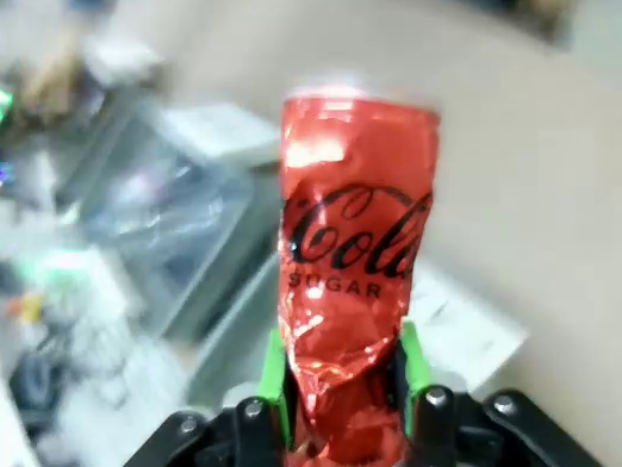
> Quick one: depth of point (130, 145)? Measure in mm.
approx. 525 millimeters
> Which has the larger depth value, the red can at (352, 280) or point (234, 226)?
point (234, 226)
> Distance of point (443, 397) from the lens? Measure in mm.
approx. 102 millimeters
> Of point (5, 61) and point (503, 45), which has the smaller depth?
point (503, 45)
